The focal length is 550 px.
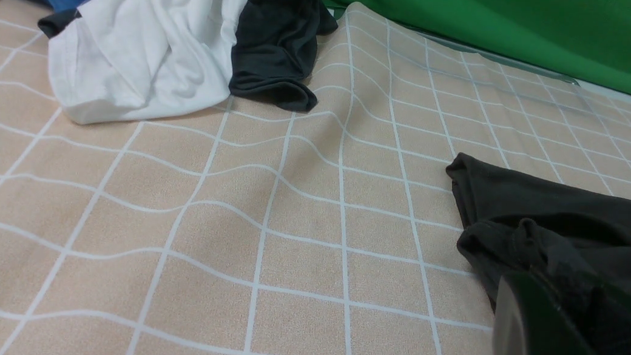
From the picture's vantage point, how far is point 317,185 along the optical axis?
372mm

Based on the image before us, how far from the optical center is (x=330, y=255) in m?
0.322

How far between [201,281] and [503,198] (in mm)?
216

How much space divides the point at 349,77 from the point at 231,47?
106 millimetres

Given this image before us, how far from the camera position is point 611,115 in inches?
22.82

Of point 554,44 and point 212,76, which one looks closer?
point 212,76

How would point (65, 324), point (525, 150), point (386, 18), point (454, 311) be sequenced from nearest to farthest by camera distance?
point (65, 324) < point (454, 311) < point (525, 150) < point (386, 18)

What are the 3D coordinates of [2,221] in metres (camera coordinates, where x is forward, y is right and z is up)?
(0.290, -0.160, -0.023)

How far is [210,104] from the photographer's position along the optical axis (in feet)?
1.326

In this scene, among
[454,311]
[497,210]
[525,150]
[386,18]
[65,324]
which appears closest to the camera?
[65,324]

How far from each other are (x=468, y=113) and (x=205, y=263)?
311 mm

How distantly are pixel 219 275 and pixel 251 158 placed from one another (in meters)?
0.105

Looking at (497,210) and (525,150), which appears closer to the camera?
(497,210)

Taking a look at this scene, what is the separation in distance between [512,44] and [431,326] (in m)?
0.434

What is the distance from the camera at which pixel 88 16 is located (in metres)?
0.400

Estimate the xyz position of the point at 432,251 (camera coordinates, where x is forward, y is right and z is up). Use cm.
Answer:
(34.2, 7.3, -4.7)

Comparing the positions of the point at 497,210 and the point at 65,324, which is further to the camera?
the point at 497,210

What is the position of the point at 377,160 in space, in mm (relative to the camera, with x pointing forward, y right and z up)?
(412, 47, 13)

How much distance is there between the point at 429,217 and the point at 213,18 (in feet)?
0.744

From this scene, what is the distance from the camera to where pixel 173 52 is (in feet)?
1.340

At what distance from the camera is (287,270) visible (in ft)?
0.999

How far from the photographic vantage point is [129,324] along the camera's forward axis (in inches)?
10.21

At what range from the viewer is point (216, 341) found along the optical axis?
0.261m
